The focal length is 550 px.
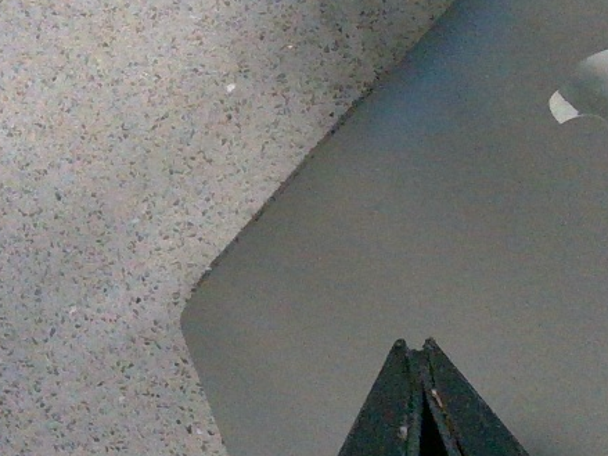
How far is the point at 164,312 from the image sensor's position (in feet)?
0.798

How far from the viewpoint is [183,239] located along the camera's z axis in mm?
248

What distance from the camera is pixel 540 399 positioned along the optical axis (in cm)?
18.0

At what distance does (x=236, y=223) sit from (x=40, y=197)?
0.327 feet

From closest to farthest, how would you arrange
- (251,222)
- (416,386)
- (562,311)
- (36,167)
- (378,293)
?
(416,386) → (562,311) → (378,293) → (251,222) → (36,167)

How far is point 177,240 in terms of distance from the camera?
9.79 inches

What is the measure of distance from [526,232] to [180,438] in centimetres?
16.1

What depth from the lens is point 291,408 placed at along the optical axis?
0.215 m

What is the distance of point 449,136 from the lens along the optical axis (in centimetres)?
22.0

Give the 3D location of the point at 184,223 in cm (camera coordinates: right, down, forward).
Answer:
(-5.2, -0.2, 25.0)

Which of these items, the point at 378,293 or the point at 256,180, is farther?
the point at 256,180

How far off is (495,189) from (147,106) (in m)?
0.163

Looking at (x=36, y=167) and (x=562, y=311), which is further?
(x=36, y=167)

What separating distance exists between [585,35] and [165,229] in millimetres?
192

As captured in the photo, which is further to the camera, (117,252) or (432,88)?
(117,252)

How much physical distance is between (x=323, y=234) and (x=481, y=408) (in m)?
0.152

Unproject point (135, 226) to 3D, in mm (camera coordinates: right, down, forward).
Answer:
(-75, 0, 256)

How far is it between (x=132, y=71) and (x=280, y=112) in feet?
0.259

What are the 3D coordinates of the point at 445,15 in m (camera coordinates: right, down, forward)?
(0.060, -0.090, 0.233)

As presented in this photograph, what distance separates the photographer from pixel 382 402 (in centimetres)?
7.8

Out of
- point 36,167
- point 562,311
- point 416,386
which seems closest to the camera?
point 416,386

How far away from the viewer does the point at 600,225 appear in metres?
0.188

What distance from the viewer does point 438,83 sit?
227 mm
